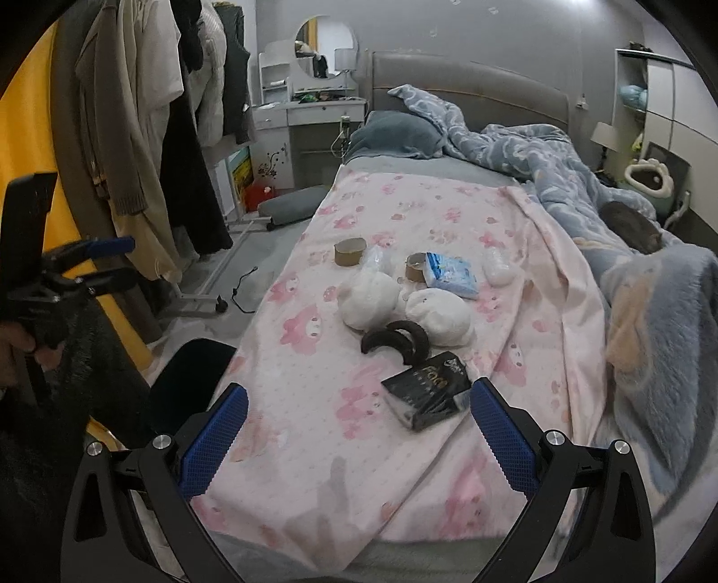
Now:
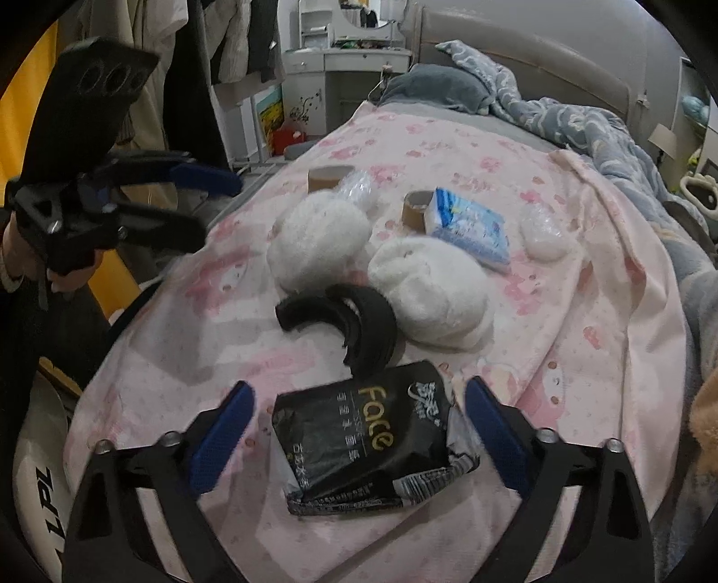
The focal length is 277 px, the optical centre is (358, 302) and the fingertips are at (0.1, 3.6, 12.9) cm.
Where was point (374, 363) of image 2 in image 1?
[421, 359]
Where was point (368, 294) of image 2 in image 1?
[411, 324]
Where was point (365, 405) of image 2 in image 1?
[428, 374]
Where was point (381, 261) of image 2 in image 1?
[411, 306]
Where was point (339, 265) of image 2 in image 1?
[389, 311]
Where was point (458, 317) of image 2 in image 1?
[458, 328]
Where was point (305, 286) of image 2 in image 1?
[372, 326]
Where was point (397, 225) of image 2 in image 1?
[404, 280]
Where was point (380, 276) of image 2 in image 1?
[414, 314]
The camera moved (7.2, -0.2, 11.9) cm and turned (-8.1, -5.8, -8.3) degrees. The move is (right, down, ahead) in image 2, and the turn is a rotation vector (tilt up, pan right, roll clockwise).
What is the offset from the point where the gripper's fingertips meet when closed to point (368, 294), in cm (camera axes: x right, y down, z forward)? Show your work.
Match in image 1: (411, 324)
Lens distortion: small
Without the rotation = (411, 324) rotated by (8.1, 5.8, 8.3) degrees = (439, 295)
Shift in x = 439 - 368 = 71 px
Pixels from centre = 439 - 358 = 81 px
Depth = (focal length · move right - pixels from centre · move ahead) / shift = (277 · 7.2 - 81 · 11.9) / 71 = (1994.4 - 963.9) / 71 = 1030.5 / 71 = 14.5 cm
Right of the camera = (x - centre x) · depth / focal length = (368 - 358) · 14.5 / 277 = 0.5 cm
Down from the camera = (y - centre y) · depth / focal length = (294 - 302) · 14.5 / 277 = -0.4 cm
Offset = (right, down, depth) - fingertips = (0.5, -0.4, 14.5) - (0.1, 3.6, 12.9) = (0.4, -4.0, 1.6) cm
Would the fingertips close on that exact spot? no
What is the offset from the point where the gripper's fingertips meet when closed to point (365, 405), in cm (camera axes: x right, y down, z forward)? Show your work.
Match in image 1: (428, 374)
Lens distortion: small
Without the rotation = (428, 374) rotated by (8.1, 5.8, 8.3) degrees = (448, 346)
Shift in x = 448 - 365 = 83 px
Pixels from centre = 448 - 358 = 90 px
Depth = (focal length · move right - pixels from centre · move ahead) / shift = (277 · 7.2 - 90 · 11.9) / 83 = (1994.4 - 1071) / 83 = 923.4 / 83 = 11.1 cm
Right of the camera ≈ 0.3 cm
Down from the camera ≈ 4.4 cm
Offset = (right, down, depth) - fingertips = (0.3, 4.4, 11.1) - (0.1, 3.6, 12.9) = (0.2, 0.8, -1.8) cm
Would the fingertips close on that exact spot? yes
